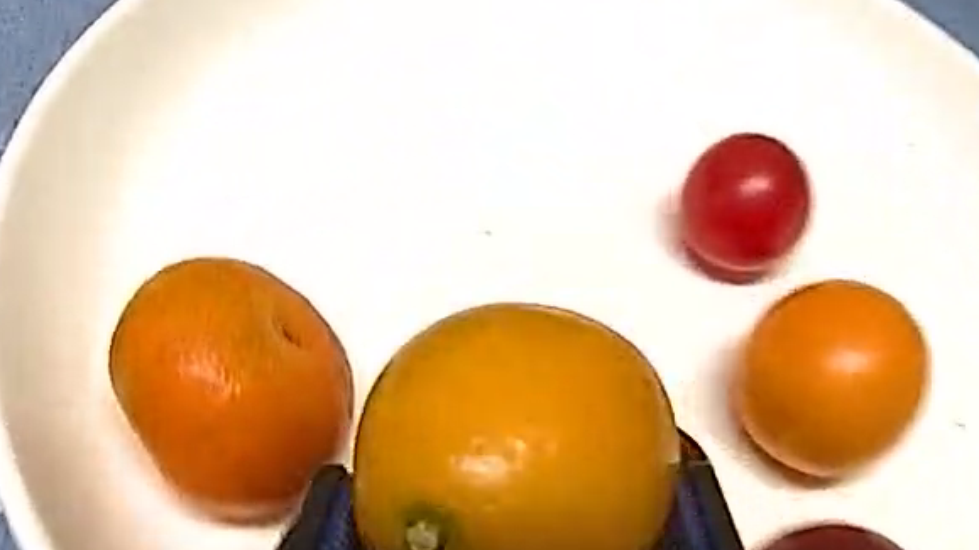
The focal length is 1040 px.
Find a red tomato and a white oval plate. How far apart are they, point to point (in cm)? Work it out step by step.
Red tomato: at (746, 192), depth ~ 22.1 cm
White oval plate: at (426, 100), depth ~ 25.3 cm
Gap in the image plane ~ 7.5 cm
Depth gap = 25.3 - 22.1 = 3.2 cm
Straight-line distance = sqrt(gap in the image plane**2 + depth gap**2) = sqrt(7.5**2 + 3.2**2) = 8.2 cm
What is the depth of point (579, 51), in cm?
27.2
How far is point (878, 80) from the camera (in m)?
0.274
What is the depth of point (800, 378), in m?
0.189
